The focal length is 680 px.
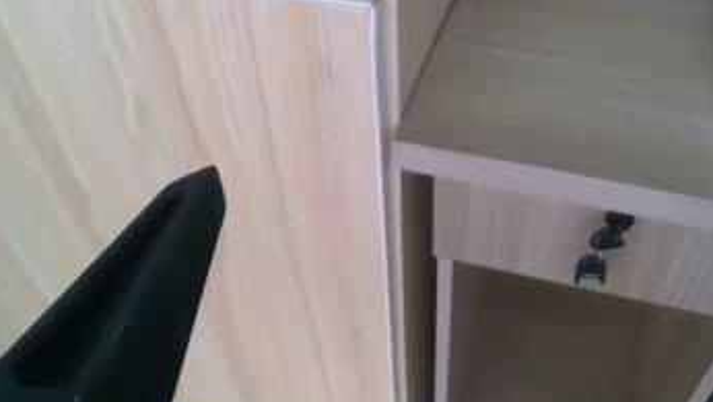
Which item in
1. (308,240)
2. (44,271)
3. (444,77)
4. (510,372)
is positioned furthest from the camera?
(510,372)

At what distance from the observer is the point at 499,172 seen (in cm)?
50.2

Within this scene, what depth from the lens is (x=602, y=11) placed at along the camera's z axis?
0.611 m

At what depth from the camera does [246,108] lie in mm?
548

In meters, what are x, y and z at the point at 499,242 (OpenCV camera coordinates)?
(0.127, 0.037, 0.580)

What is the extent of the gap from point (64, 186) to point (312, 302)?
28.4 centimetres

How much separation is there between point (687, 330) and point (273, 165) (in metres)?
0.521

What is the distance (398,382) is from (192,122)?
1.384ft

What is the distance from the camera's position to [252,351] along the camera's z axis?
2.862 ft

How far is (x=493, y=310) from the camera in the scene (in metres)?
1.095

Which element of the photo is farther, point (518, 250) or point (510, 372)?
point (510, 372)

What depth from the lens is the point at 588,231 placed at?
1.728 ft

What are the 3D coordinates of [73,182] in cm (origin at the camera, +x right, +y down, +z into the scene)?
(-28.5, -1.7, 72.2)

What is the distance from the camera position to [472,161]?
1.658 feet

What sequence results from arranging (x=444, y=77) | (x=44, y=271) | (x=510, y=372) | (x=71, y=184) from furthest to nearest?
(x=510, y=372) → (x=44, y=271) → (x=71, y=184) → (x=444, y=77)

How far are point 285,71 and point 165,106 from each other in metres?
0.130

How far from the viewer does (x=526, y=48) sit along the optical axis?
0.584 metres

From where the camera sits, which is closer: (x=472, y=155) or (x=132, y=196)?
(x=472, y=155)

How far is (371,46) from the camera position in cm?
46.2

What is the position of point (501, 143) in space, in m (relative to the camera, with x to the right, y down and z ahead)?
(0.113, -0.043, 0.508)

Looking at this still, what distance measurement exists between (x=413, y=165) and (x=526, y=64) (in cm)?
13.9

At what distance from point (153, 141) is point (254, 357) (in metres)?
0.370

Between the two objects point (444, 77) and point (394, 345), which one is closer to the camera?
point (444, 77)
